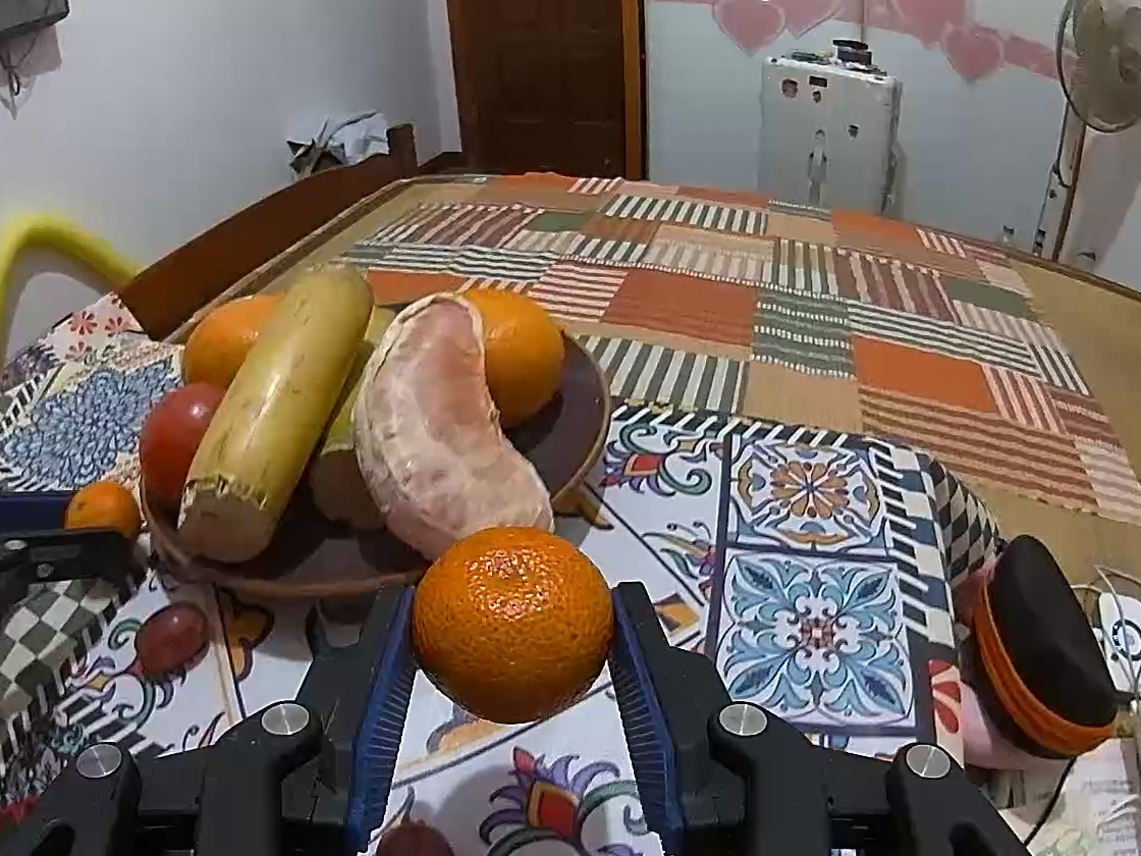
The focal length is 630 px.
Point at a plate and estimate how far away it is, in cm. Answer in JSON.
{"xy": [312, 556], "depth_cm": 20.4}
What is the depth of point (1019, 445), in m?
0.499
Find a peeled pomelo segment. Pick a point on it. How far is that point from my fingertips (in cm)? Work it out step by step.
Where the fingertips would meet: pixel (510, 623), depth ≈ 12.9 cm
Peeled pomelo segment: pixel (442, 469), depth ≈ 17.4 cm
Ahead = object depth - fingertip depth = 17.4 - 12.9 = 4.5 cm
Right of the fingertips ≈ -1.8 cm
Down from the fingertips ≈ -3.1 cm
Straight-line distance = sqrt(ahead^2 + right^2 + down^2) = sqrt(4.5^2 + (-1.8)^2 + (-3.1)^2) = 5.8 cm
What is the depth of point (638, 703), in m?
0.088
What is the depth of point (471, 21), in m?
2.298
